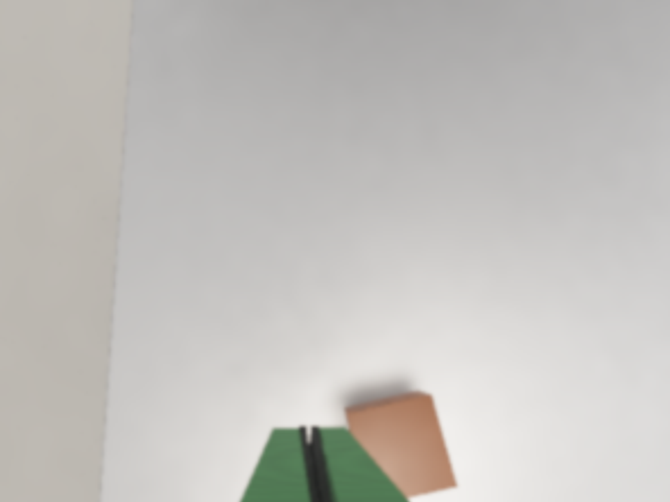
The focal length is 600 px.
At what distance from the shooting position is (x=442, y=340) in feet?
1.449

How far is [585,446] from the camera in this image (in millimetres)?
431

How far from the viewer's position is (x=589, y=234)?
45.8cm

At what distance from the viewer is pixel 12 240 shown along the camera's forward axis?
119.7 centimetres

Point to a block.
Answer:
[406, 442]

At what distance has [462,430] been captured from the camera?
1.413 feet

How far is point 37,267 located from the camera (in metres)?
1.188

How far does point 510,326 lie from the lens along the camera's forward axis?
44.4 centimetres
